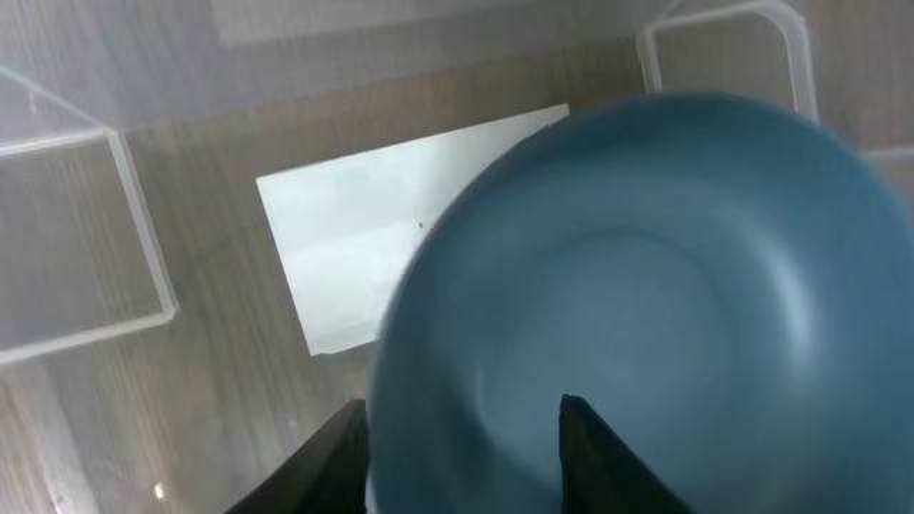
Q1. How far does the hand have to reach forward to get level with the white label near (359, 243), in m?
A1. 0.095 metres.

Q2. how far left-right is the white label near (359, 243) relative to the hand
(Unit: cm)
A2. Left by 3.7 centimetres.

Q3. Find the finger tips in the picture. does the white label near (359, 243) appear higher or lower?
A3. Higher.

